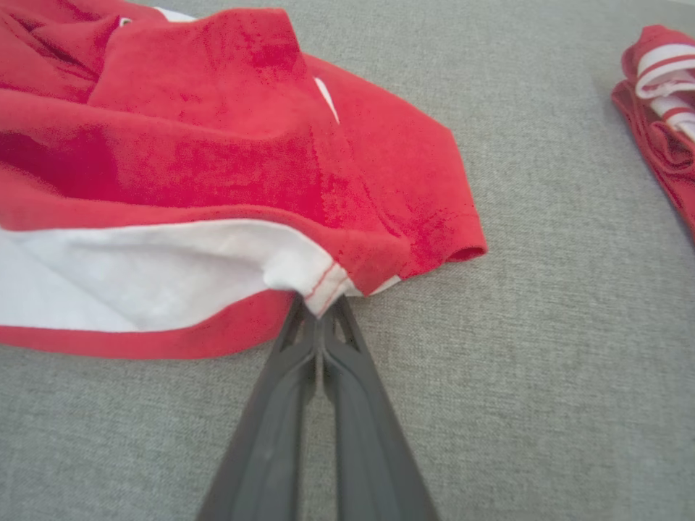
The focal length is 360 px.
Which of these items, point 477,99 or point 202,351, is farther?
point 477,99

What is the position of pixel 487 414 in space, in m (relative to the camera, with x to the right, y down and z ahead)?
(0.047, 0.052, 0.116)

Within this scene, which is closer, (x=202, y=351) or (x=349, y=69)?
(x=202, y=351)

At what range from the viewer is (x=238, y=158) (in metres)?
0.111

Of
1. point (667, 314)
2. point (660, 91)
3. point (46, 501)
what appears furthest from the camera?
point (660, 91)

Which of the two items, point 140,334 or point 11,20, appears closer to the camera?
point 140,334

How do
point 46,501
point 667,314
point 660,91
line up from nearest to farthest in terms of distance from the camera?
1. point 46,501
2. point 667,314
3. point 660,91

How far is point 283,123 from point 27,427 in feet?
0.444

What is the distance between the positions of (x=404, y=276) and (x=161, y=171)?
3.47 inches

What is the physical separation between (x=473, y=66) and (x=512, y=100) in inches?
1.28

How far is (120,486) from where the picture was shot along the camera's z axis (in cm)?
10.1

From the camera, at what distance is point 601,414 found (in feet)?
0.386

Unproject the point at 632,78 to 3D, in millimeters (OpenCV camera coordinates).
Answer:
(137, -88, 177)

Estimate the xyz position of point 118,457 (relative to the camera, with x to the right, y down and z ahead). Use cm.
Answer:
(-7.4, 6.4, 10.5)

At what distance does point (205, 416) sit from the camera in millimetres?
111

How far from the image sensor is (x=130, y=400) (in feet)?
0.367

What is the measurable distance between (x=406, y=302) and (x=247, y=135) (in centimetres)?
7.9

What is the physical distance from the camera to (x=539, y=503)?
105 millimetres

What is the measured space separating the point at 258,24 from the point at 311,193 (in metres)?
0.070

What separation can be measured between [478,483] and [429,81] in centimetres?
18.6

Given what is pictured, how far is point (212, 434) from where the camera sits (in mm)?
109

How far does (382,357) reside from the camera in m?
0.122

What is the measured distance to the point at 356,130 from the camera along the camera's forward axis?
0.503ft
